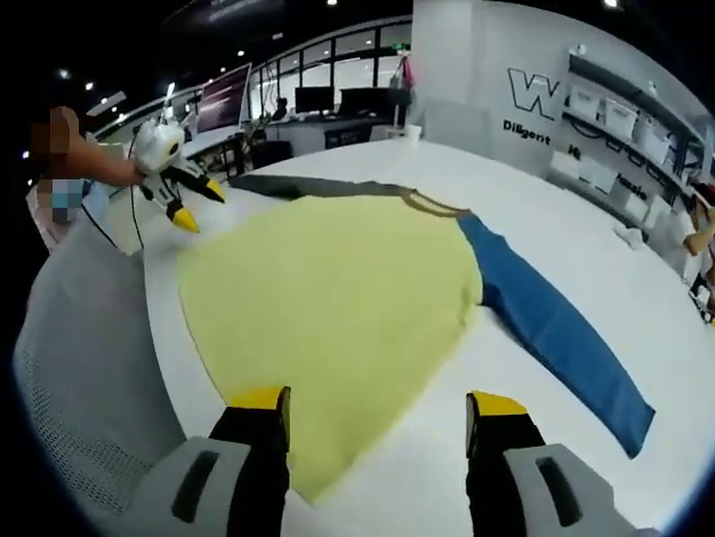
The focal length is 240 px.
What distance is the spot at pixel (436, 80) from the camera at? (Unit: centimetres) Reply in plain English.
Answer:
The spot at pixel (436, 80) sits about 193.0 cm away.
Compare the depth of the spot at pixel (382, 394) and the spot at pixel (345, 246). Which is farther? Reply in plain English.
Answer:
Farther: the spot at pixel (345, 246)
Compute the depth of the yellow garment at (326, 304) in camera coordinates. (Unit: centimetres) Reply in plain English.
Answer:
Roughly 23.6 cm.
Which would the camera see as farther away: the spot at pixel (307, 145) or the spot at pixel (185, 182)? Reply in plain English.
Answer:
the spot at pixel (307, 145)
